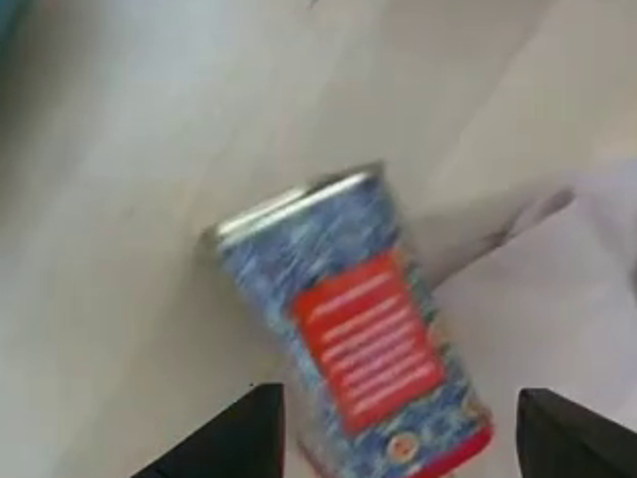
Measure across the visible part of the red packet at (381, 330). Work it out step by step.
True size ≈ 3.7 cm
Endpoints: (292, 370), (431, 309)
Apparent size = √((431 - 292)² + (370 - 309)²) = 152 px
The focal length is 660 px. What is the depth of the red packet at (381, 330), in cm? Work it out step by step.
Depth = focal length × true size / apparent size = 660 × 3.7 / 152 = 16.1 cm
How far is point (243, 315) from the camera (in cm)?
22.0
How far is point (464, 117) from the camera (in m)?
0.23
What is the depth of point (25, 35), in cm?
19.4
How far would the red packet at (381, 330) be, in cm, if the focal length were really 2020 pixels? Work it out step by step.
Depth = focal length × true size / apparent size = 2020 × 3.7 / 152 = 49.2 cm
